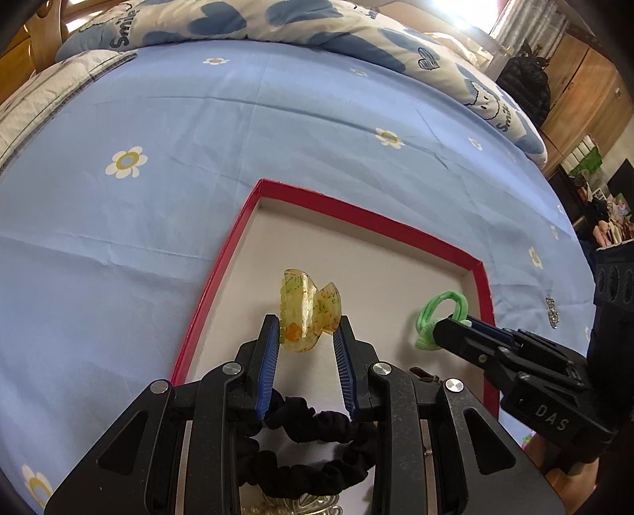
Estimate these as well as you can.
Question: In this image, which is closer: point (x=481, y=180) or point (x=149, y=308)?
1) point (x=481, y=180) 2) point (x=149, y=308)
Answer: 2

Question: In this image, which is closer: point (x=292, y=369) or point (x=371, y=234)?
1) point (x=292, y=369) 2) point (x=371, y=234)
Answer: 1

Question: what's the real distance point (x=149, y=308) to point (x=481, y=180)
1) 0.23 m 2) 0.48 m
Answer: 2

Question: If you measured straight from point (x=334, y=231) to point (x=398, y=279) with a ruler, what would you get?
1) 0.11 m 2) 0.20 m 3) 0.06 m 4) 0.37 m
Answer: 3

Question: does the camera sit more than 0.4 m from point (x=180, y=139)
1) No 2) Yes
Answer: 1

Question: Camera-to-point (x=398, y=279) range?
1) 0.10 m 2) 0.35 m 3) 0.18 m
Answer: 3

